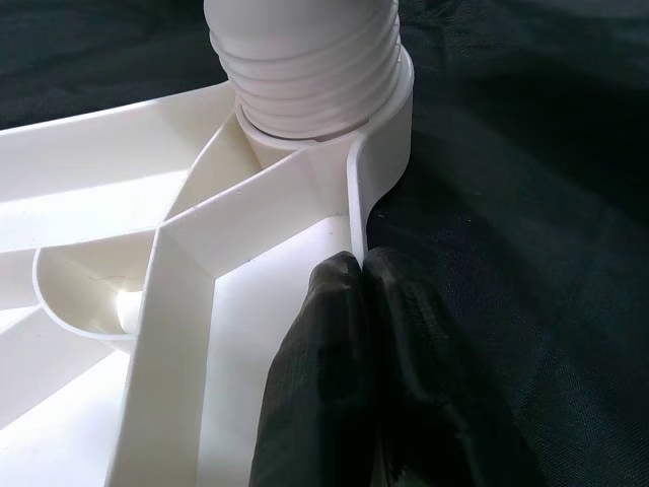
- Roughly how far is the surface at (266, 136) from the surface at (391, 127) in the actual scene, in cm? Format: JSON
- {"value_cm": 4}
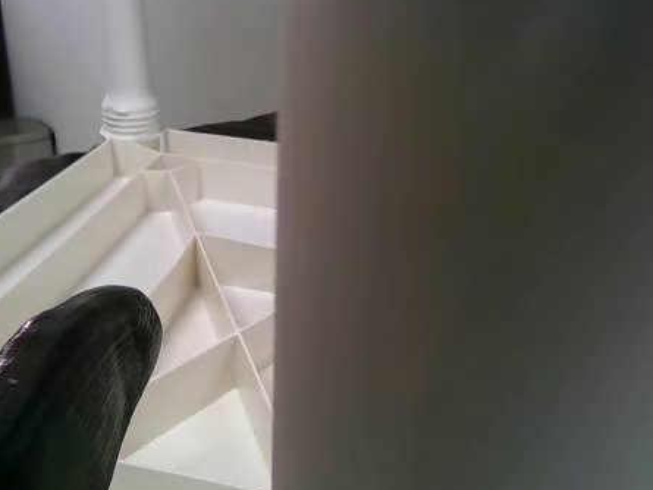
- Roughly how far is the surface at (612, 157) from the surface at (0, 264) in the actual scene, in cm? Format: JSON
- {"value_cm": 36}
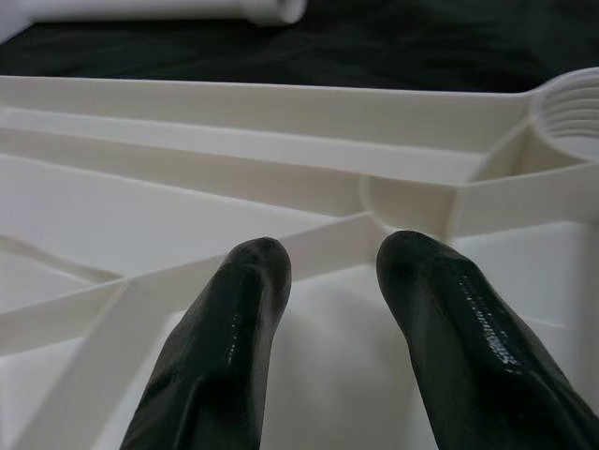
- Roughly how far is the surface at (262, 33) from the surface at (147, 294) in the actual scene, in cm? Format: JSON
- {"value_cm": 24}
